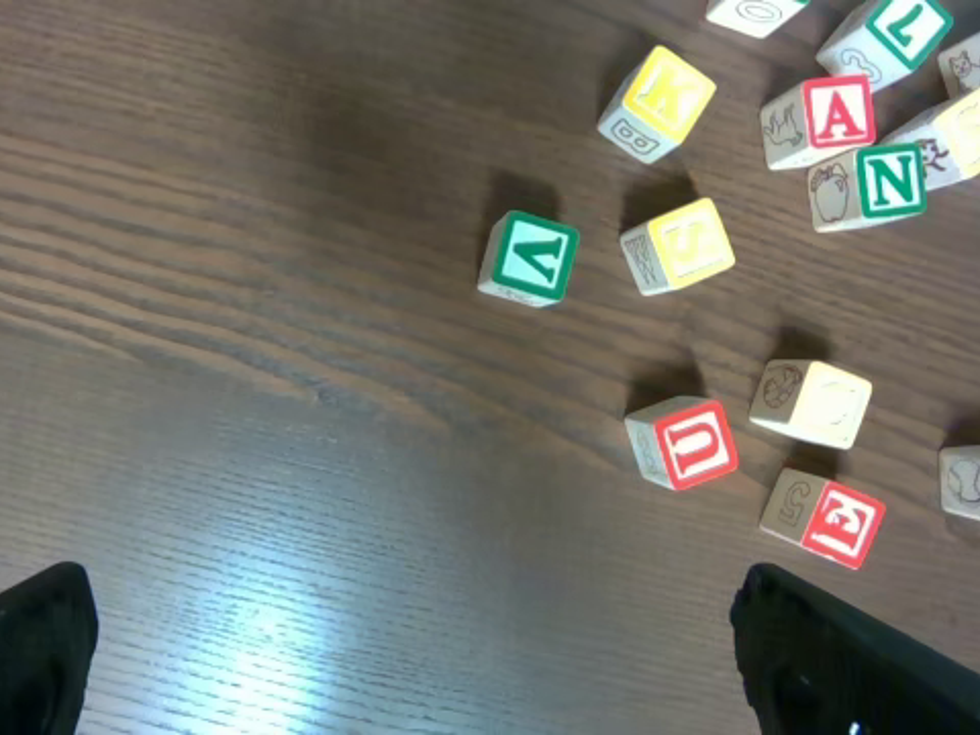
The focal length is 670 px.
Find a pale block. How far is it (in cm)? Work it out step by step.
Pixel: (809, 399)
Endpoints: (798, 437), (824, 364)
Apparent span = √((824 - 798)² + (437 - 364)²) = 77 px
Actual span ≈ 3.2 cm
Depth = focal length × actual span / apparent span = 670 × 3.2 / 77 = 27.8 cm
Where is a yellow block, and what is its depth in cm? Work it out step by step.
Pixel: (670, 92)
Endpoints: (638, 74), (699, 115)
Apparent span = √((699 - 638)² + (115 - 74)²) = 73 px
Actual span ≈ 3.0 cm
Depth = focal length × actual span / apparent span = 670 × 3.0 / 73 = 27.5 cm
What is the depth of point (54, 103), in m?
0.276
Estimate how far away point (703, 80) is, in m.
0.265
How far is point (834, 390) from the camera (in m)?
0.271
